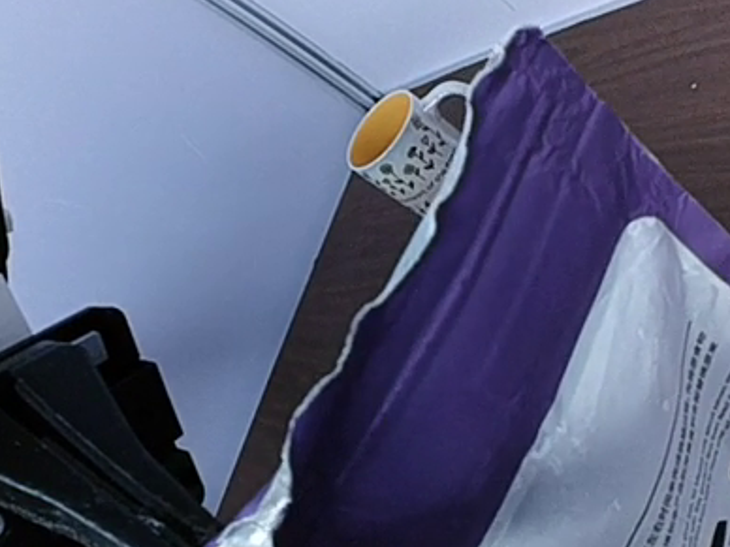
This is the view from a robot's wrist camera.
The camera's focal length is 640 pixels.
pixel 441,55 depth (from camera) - 80.7 cm
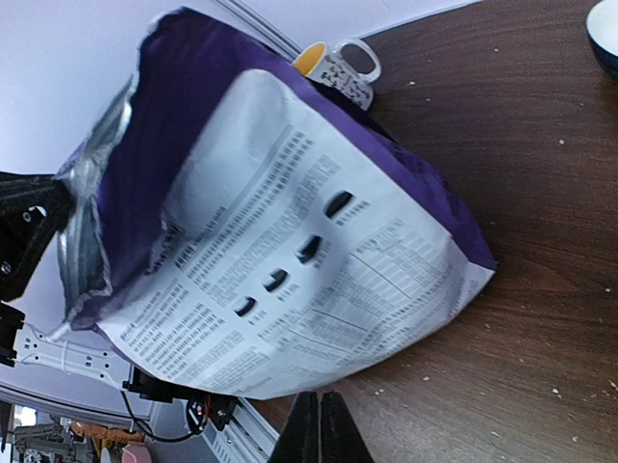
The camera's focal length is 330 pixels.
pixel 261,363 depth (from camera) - 20.9 cm
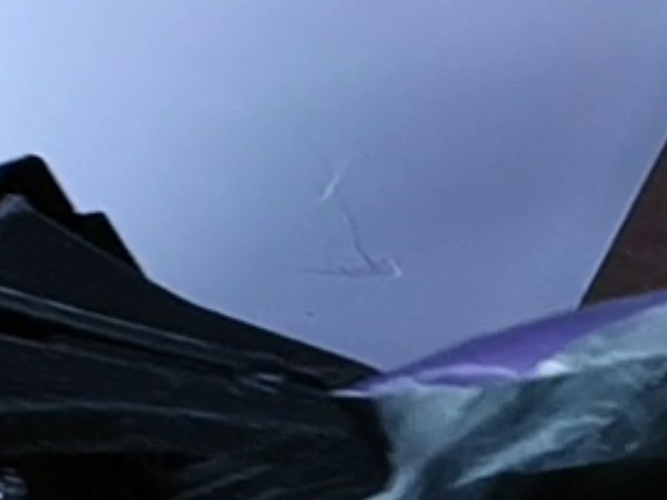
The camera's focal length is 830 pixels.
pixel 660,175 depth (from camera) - 63.4 cm
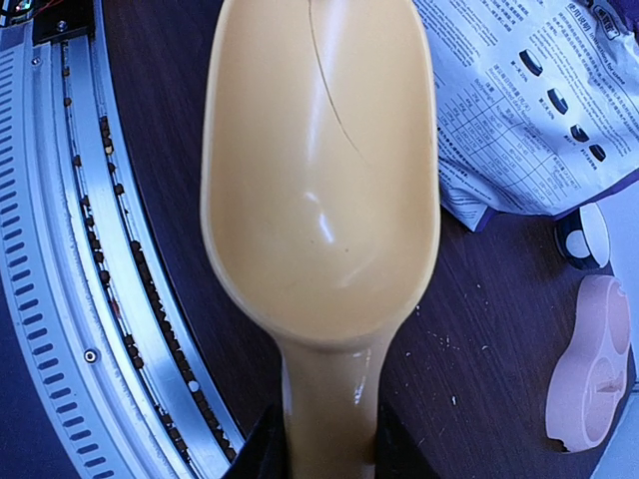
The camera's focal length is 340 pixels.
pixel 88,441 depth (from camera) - 16.6 cm
